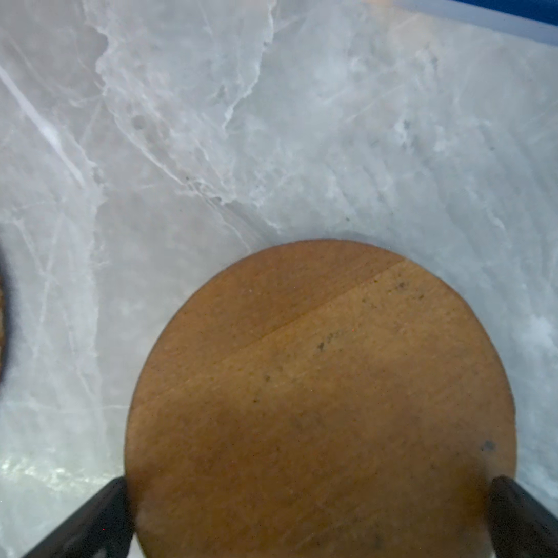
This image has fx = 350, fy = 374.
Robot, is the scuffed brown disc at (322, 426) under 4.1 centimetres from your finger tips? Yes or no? yes
